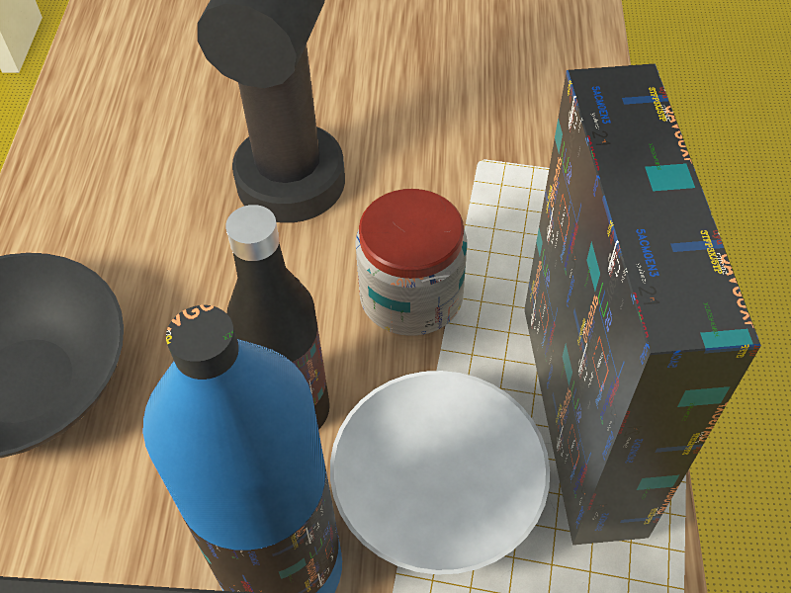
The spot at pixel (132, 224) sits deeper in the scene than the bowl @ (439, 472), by 152 mm.
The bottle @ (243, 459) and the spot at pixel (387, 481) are 269 mm apart.
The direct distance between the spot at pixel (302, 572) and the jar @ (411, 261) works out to 248 mm.
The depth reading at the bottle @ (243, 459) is 441 mm.
